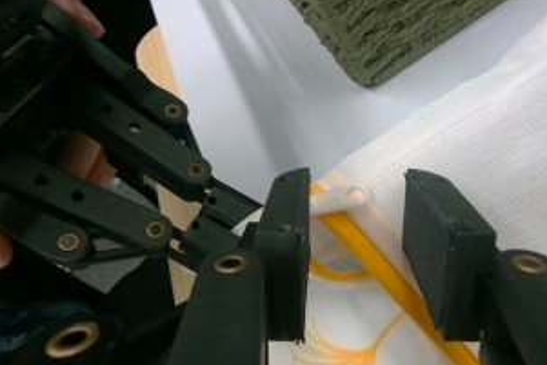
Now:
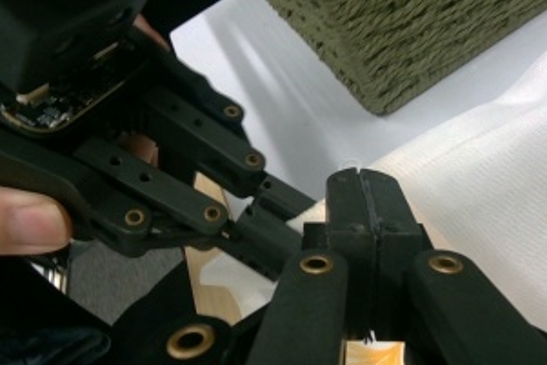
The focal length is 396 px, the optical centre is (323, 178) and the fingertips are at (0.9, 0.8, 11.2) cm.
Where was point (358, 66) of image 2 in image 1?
[341, 32]
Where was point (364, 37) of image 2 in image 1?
out of view
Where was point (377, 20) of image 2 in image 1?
out of view
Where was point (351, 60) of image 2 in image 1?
[332, 26]
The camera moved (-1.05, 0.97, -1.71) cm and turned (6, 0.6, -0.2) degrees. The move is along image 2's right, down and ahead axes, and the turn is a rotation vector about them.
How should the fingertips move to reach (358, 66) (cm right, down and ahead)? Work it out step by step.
Match in image 1: (341, 32)
Lens distortion: small
With the camera's turn undone = (341, 32) rotated by (-6, -0.6, 0.2) degrees = (337, 78)
Parallax in x = 337 − 358 = -21 px
Pixels from centre = 337 − 323 = 14 px
Depth = (focal length × move right − pixels from centre × move ahead) ÷ parallax = (396 × (-1.05) − 14 × (-1.71)) ÷ (-21) = (-415.8 − (-23.94)) ÷ (-21) = -391.86 ÷ (-21) = 18.7 cm
Right of the camera = (x − centre x) × depth ÷ focal length = (358 − 323) × 18.7 ÷ 396 = 1.7 cm
Down from the camera = (y − centre y) × depth ÷ focal length = (66 − 178) × 18.7 ÷ 396 = -5.3 cm
From the fingertips = (right, down, depth) − fingertips = (1.7, -5.3, 18.7) − (0.9, 0.8, 11.2) = (0.8, -6.1, 7.5) cm
Between the fingers? no
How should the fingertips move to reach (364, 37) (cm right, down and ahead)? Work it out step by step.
Match in image 1: out of view, so can't triangulate
Depth by eye ≈ 17.0 cm
Right of the camera = (x − centre x) × depth ÷ focal length = (364 − 323) × 17.0 ÷ 396 = 1.8 cm
Down from the camera = (y − centre y) × depth ÷ focal length = (37 − 178) × 17.0 ÷ 396 = -6.1 cm
From the fingertips = (right, down, depth) − fingertips = (1.8, -6.1, 17.0) − (0.9, 0.8, 11.2) = (0.9, -6.9, 5.8) cm
Between the fingers? no
